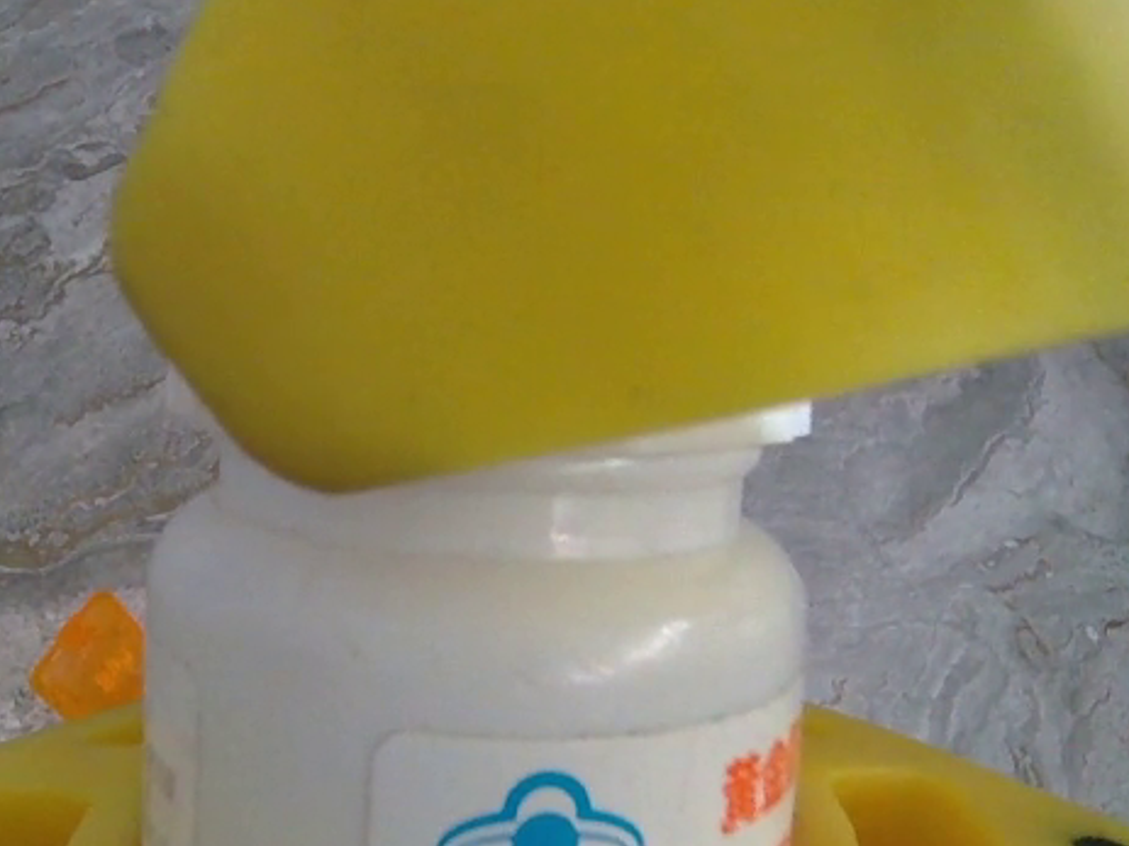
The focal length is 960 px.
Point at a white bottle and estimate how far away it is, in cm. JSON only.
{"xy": [469, 622], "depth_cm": 5.0}
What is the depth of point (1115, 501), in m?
0.402
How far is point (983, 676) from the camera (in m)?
0.338
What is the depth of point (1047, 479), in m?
0.401
